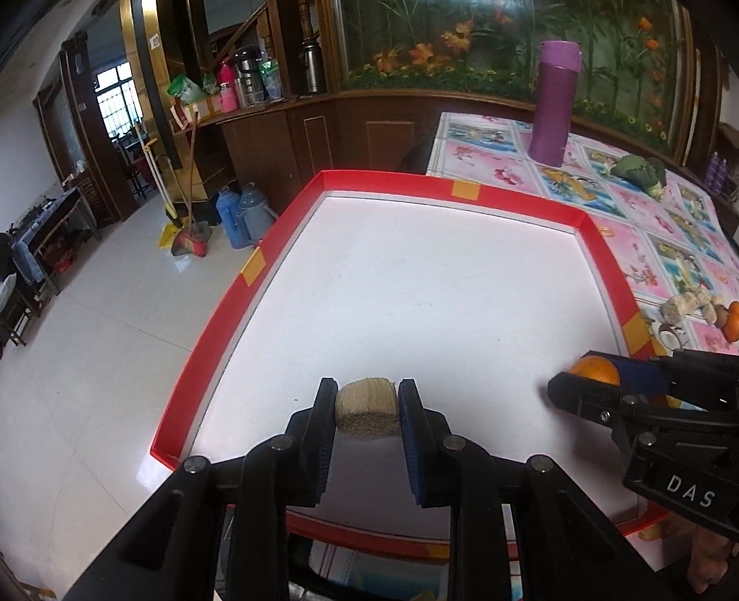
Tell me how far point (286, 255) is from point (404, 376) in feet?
0.420

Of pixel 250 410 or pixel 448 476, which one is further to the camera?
pixel 250 410

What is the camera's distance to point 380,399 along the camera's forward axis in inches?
4.22

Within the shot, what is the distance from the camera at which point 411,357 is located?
15.4 centimetres

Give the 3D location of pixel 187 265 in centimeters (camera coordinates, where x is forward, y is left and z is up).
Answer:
(154.5, 111.2, 22.1)

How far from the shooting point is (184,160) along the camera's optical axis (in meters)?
1.461

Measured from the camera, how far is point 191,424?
0.398 ft

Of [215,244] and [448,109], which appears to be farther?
[215,244]

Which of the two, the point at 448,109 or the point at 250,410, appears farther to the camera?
the point at 448,109

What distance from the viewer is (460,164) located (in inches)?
13.67

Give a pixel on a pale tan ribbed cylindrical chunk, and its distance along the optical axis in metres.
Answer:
(367, 403), 0.105 metres

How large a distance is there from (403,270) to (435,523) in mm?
154

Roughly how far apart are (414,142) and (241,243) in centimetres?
108.3

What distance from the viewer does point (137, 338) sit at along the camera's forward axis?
1.189m

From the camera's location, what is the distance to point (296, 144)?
124.3 centimetres

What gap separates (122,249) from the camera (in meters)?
1.887

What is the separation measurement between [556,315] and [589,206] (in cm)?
23.7

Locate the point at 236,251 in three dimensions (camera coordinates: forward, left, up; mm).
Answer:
(1575, 775, 289)
